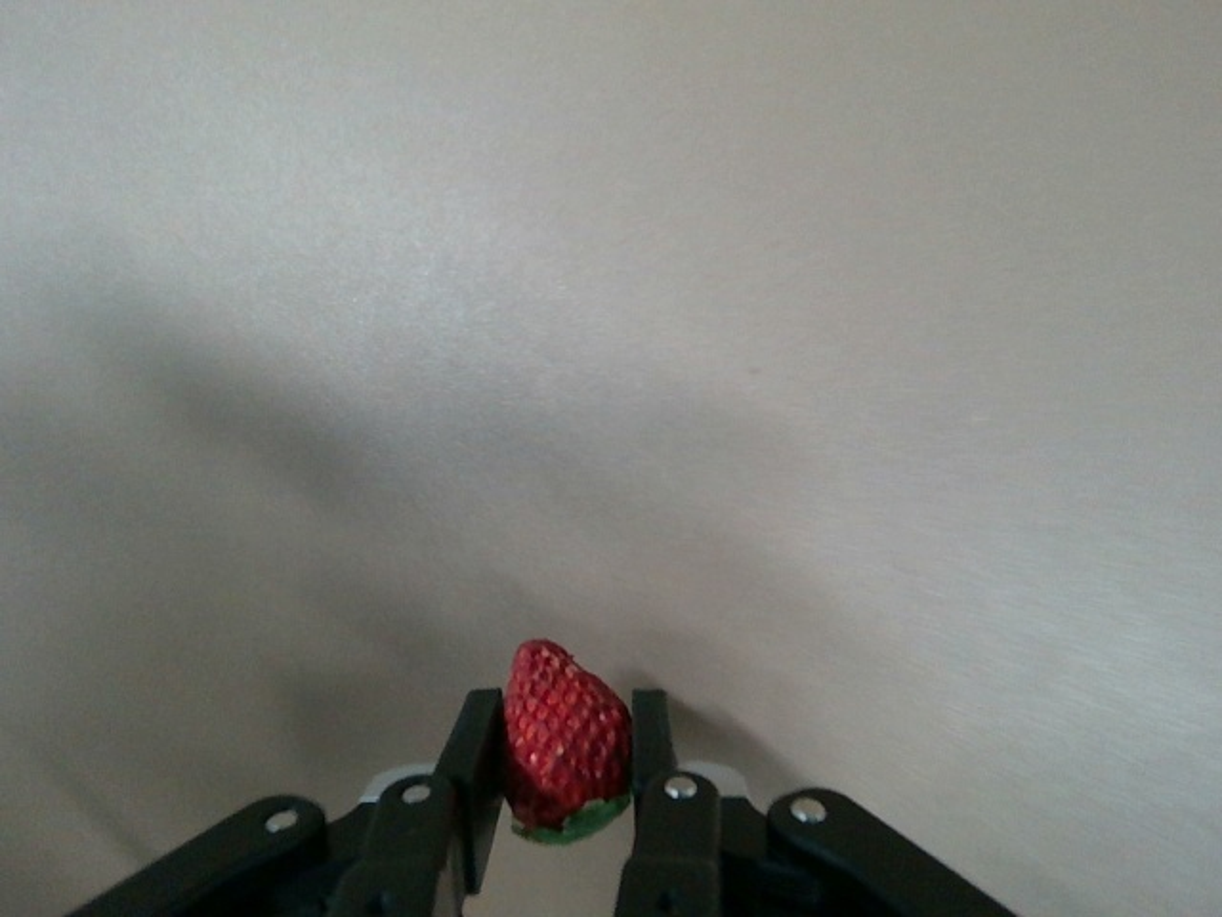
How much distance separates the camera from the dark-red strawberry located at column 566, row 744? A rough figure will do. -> Somewhere near 14 centimeters.
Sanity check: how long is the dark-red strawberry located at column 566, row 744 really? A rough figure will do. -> It measures roughly 4 centimeters.
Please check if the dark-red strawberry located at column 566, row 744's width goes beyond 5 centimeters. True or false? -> False.
